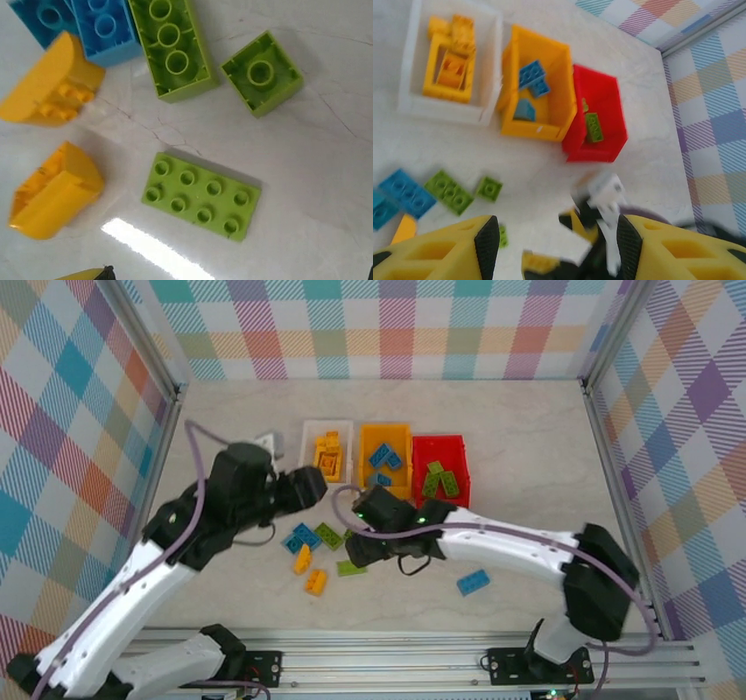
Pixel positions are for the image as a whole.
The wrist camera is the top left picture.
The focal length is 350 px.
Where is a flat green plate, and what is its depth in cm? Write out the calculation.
Position in the image: (202, 195)
Edges: (149, 177), (252, 215)
Size in the image = √((252 - 149)² + (215 - 177)²) = 110 px
Physical size ≈ 6.3 cm
Distance = focal length × physical size / size in the image = 350 × 6.3 / 110 = 20.0 cm
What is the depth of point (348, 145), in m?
0.190
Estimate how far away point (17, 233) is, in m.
0.229
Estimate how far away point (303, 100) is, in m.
0.195
